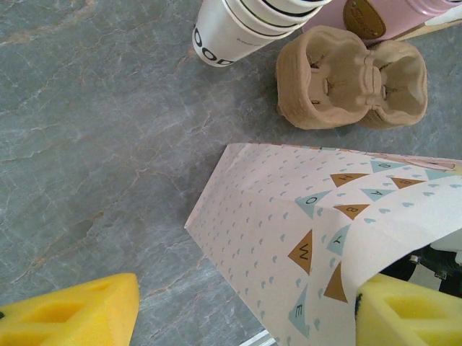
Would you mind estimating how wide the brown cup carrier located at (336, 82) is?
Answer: 10.2 centimetres
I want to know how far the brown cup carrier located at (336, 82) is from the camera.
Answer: 35.2 centimetres
